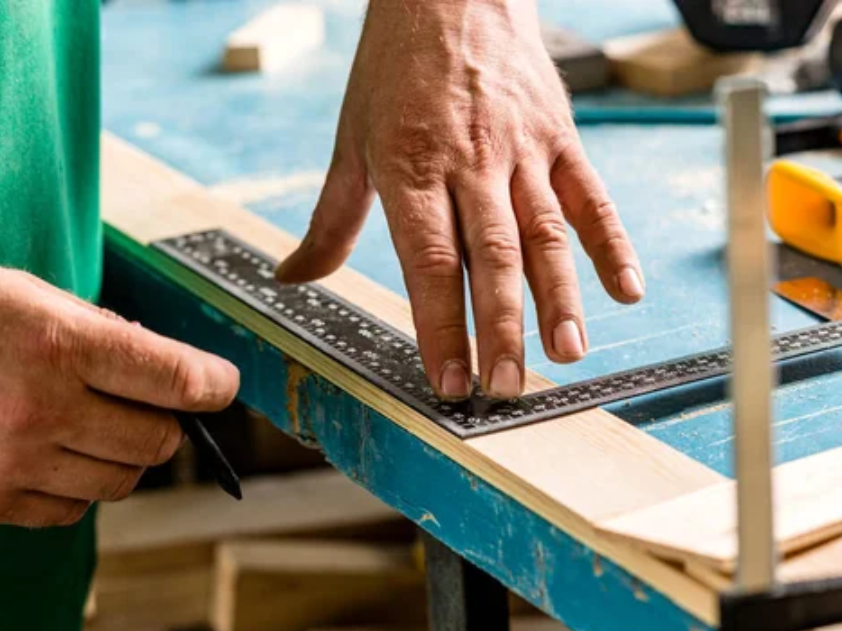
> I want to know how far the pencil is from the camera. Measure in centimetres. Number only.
92.4
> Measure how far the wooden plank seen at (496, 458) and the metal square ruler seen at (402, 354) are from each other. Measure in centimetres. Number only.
12.9
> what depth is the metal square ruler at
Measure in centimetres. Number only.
100.1
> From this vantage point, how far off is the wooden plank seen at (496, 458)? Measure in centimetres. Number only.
88.7
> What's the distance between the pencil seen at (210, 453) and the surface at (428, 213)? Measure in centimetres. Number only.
14.0
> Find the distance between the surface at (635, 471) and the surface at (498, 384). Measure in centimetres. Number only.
7.8
